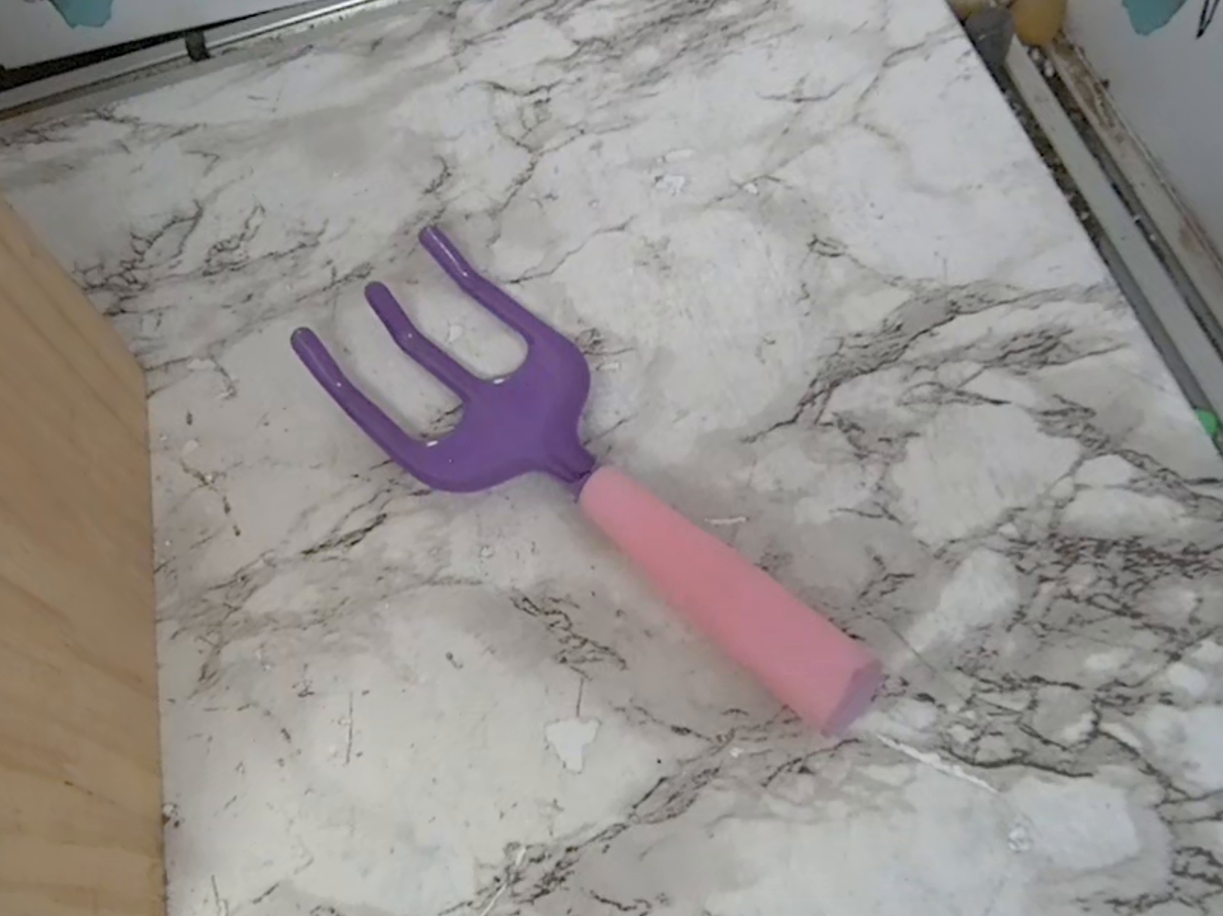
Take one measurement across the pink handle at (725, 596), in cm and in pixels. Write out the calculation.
Real size ~ 10.3 cm
Edges: (584, 483), (864, 707)
Size in the image = sqrt((864 - 584)**2 + (707 - 483)**2) = 359 px
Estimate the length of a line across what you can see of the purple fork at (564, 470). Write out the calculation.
Real size ~ 20.8 cm
Edges: (371, 305), (854, 718)
Size in the image = sqrt((854 - 371)**2 + (718 - 305)**2) = 635 px
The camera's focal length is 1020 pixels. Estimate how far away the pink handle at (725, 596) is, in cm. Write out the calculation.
Depth = focal length * real size / size in the image = 1020 * 10.3 / 359 = 29.3 cm
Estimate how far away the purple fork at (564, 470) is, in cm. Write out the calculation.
Depth = focal length * real size / size in the image = 1020 * 20.8 / 635 = 33.4 cm
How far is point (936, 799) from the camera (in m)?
0.28
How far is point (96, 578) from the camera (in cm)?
30.4
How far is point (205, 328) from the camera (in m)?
0.39
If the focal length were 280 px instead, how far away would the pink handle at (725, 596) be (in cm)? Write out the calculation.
Depth = focal length * real size / size in the image = 280 * 10.3 / 359 = 8.0 cm
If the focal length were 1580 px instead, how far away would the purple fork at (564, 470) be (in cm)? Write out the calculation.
Depth = focal length * real size / size in the image = 1580 * 20.8 / 635 = 51.8 cm
